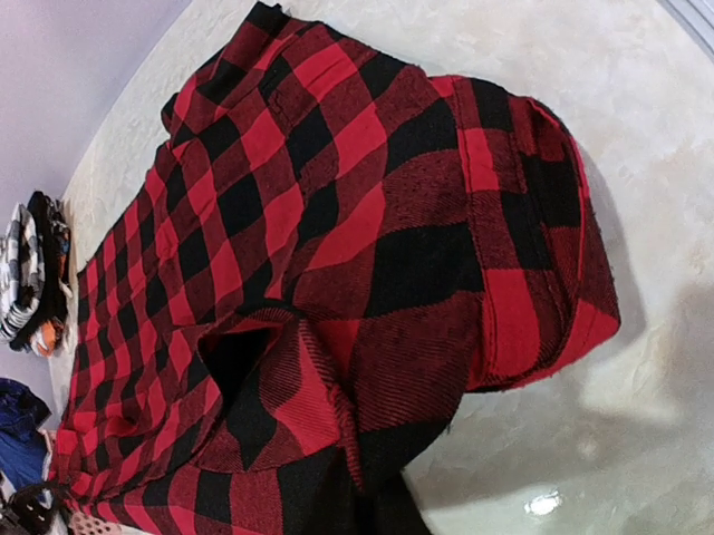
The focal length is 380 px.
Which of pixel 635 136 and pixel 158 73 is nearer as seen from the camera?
pixel 635 136

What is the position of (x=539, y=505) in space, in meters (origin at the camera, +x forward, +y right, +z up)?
(0.165, 0.100, -0.132)

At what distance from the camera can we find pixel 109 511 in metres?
0.288

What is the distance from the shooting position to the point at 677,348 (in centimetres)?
13.8

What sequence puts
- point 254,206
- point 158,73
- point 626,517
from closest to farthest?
point 626,517, point 254,206, point 158,73

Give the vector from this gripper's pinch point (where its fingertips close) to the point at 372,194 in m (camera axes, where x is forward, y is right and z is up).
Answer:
(0.102, 0.006, 0.090)

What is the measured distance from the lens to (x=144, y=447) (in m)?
0.308

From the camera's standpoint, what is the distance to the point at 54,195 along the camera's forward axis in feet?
2.162

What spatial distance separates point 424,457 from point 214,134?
0.303 m

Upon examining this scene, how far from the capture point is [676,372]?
0.450ft

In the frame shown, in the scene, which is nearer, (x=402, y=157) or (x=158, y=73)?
(x=402, y=157)

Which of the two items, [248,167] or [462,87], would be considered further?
[248,167]

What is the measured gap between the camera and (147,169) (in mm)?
391

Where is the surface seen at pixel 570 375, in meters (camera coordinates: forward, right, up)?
(0.167, 0.107, -0.055)

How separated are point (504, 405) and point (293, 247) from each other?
16.0cm

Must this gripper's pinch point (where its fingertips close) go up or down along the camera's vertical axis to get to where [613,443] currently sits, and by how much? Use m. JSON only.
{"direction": "down", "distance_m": 0.038}

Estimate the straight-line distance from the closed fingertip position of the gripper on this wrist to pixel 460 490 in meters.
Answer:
0.138

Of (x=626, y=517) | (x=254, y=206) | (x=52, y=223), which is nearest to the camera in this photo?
(x=626, y=517)

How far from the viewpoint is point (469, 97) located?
0.165 metres

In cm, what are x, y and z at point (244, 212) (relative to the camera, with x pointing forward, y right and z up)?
(28.4, -8.8, 4.2)

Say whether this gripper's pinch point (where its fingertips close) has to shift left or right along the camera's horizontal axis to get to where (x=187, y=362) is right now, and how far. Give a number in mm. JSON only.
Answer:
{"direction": "left", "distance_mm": 142}

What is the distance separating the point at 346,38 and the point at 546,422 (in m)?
0.276

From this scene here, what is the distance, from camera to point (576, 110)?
0.566 feet

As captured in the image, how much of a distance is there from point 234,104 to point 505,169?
9.47 inches

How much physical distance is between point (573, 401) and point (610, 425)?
2.5cm

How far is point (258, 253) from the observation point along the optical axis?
0.893 ft
